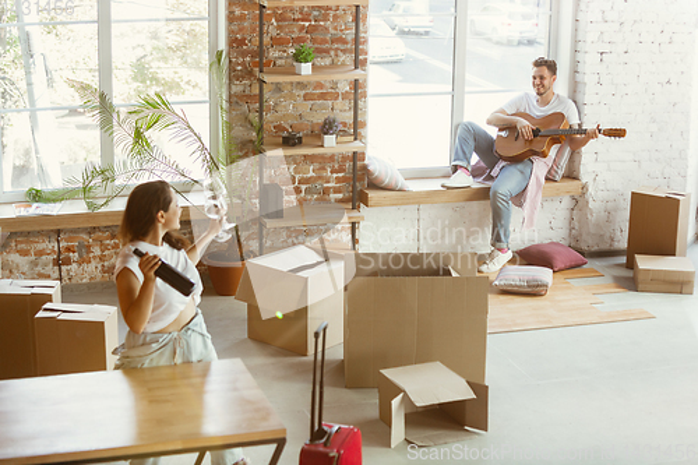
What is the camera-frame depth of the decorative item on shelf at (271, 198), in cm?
519.5
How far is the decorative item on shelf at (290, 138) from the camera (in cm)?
514.1
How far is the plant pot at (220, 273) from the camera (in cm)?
515.2
